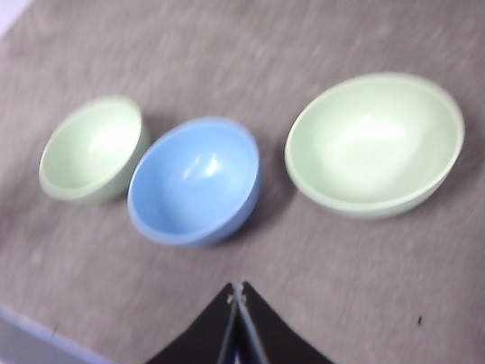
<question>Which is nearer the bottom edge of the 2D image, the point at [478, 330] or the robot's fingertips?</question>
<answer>the point at [478, 330]</answer>
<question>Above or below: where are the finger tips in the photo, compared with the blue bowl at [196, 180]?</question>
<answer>below</answer>
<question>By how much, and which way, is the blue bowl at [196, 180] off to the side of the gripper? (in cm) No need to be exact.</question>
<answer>left 4</answer>
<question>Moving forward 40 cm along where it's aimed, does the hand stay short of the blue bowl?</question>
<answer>no</answer>
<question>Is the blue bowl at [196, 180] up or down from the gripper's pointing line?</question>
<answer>down</answer>
